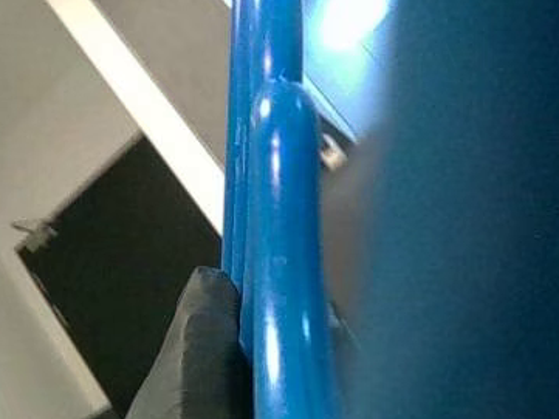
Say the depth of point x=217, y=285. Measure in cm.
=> approximately 9.8cm
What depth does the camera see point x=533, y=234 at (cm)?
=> approximately 6.2cm
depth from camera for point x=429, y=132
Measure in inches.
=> approximately 3.6in
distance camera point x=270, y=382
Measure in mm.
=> approximately 74mm
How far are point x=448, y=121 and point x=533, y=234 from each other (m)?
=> approximately 0.021m
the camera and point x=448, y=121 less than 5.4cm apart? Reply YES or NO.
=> NO
